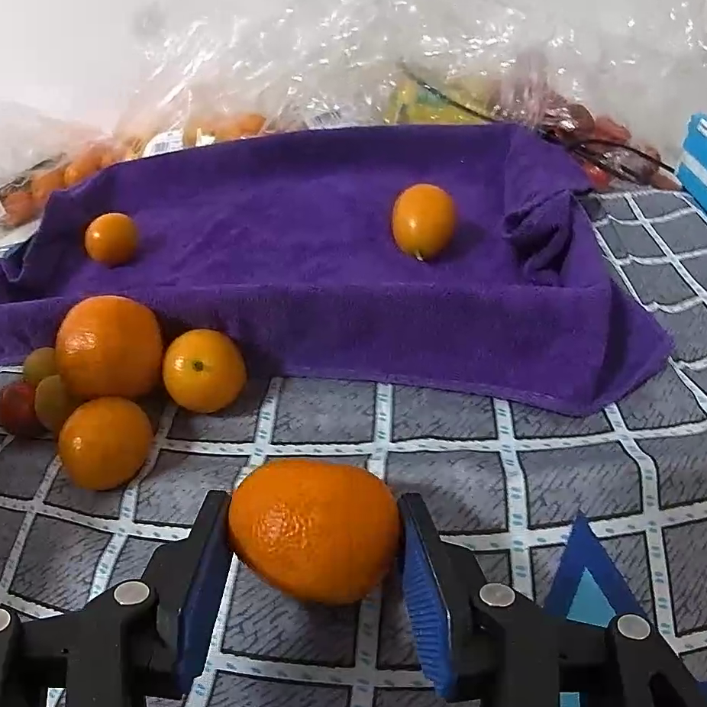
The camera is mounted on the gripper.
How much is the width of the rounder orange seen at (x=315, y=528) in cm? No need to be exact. 4 centimeters.
